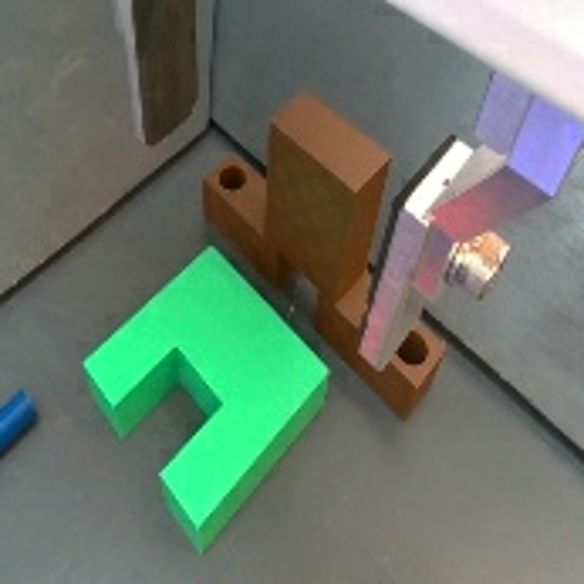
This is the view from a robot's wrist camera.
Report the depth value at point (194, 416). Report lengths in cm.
31.1 cm
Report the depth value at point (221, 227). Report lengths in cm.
38.0 cm
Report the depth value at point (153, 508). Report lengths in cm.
28.2 cm
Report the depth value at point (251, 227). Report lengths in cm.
35.1 cm
